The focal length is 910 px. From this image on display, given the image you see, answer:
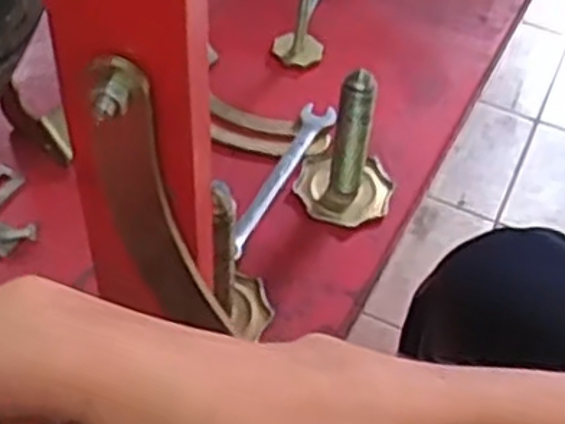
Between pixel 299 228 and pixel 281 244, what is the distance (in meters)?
0.016

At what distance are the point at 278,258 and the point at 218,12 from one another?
0.696ft

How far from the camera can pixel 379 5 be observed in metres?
0.649

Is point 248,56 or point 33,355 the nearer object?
point 33,355

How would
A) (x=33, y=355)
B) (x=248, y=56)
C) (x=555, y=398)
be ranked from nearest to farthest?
1. (x=33, y=355)
2. (x=555, y=398)
3. (x=248, y=56)

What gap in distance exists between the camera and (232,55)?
0.600 m

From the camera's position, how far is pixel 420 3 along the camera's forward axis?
0.659 meters

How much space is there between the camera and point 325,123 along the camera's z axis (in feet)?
1.850

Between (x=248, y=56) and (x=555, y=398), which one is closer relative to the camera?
(x=555, y=398)

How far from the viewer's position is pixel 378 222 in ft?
1.718

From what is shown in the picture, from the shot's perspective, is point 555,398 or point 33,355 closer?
point 33,355

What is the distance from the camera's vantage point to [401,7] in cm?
65.0

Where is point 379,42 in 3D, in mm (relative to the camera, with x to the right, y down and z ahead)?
(67, -116, 623)

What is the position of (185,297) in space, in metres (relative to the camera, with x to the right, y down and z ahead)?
(-0.033, 0.029, 0.314)

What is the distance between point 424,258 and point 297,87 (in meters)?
0.580

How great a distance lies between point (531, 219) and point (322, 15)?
655mm

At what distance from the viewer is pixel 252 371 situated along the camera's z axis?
23.3cm

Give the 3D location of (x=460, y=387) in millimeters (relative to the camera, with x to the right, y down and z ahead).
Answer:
(53, 52, 277)

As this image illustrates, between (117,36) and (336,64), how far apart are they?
380 mm

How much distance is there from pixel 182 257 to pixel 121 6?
0.318 ft

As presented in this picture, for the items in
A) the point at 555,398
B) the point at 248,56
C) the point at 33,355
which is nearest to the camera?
the point at 33,355

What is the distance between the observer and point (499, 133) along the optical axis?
1.271 m

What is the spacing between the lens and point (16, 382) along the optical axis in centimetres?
18.3
